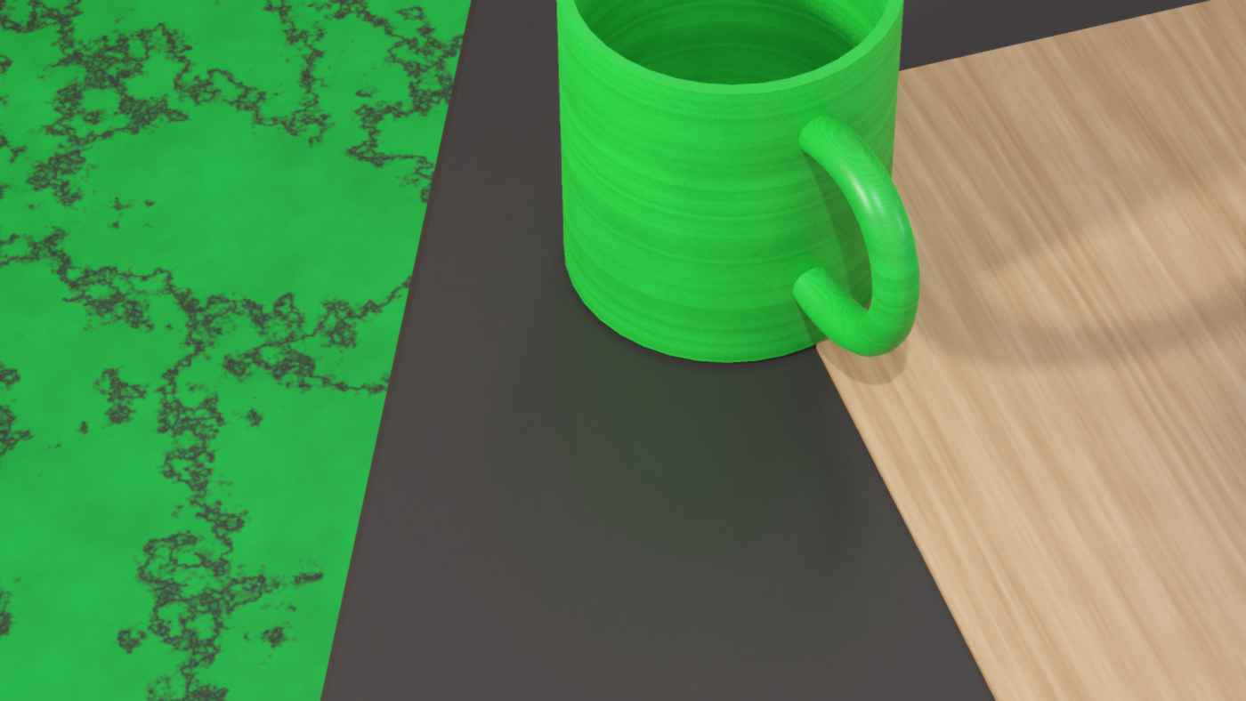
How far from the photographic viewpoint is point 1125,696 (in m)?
0.69

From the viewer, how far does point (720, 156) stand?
70.7cm

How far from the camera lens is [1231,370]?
0.75 m

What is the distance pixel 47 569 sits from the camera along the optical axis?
6.318 feet

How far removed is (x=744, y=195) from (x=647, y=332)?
5.1 cm

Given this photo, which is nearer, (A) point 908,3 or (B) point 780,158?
(B) point 780,158

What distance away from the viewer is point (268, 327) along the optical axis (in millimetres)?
2058

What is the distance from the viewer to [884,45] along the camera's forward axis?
709 mm

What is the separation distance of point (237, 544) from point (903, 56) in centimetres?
116.4

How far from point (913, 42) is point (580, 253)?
122mm

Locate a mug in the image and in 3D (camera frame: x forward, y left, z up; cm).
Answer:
(736, 174), at (71.1, -2.4, 3.7)

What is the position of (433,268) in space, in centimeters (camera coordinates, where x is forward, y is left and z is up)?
(77.6, 4.4, 1.9)

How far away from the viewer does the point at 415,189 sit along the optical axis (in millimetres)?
2142

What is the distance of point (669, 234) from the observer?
28.62 inches

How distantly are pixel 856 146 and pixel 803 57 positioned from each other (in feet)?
0.27

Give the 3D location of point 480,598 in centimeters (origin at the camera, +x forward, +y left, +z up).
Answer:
(70.7, 3.0, -5.2)

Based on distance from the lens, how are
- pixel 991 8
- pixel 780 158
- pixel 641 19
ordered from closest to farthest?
1. pixel 780 158
2. pixel 641 19
3. pixel 991 8
